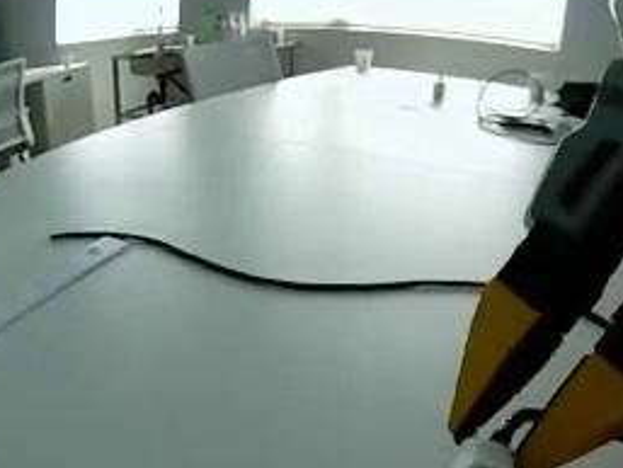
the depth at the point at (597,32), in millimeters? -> Close to 1937 mm.
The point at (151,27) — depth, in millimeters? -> I'd say 3674 mm.
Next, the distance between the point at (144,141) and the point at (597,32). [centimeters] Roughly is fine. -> ~197 cm
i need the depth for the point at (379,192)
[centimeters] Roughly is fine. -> 73 cm.
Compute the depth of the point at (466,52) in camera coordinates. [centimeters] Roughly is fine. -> 241 cm.
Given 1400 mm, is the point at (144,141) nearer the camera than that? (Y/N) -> Y.
